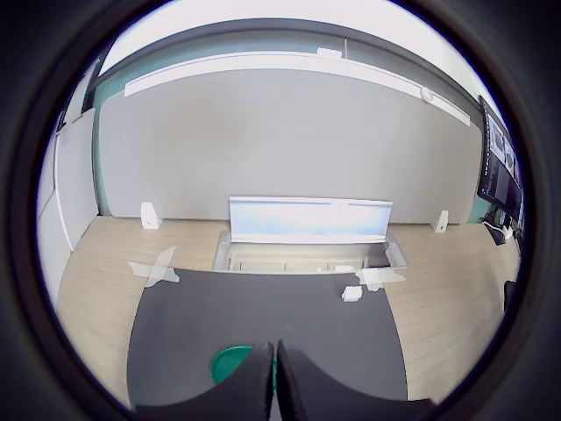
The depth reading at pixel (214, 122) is 37.2 centimetres.
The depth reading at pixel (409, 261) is 41.5 centimetres.
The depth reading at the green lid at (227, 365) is 24.1 centimetres.
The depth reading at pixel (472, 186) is 44.2 centimetres.
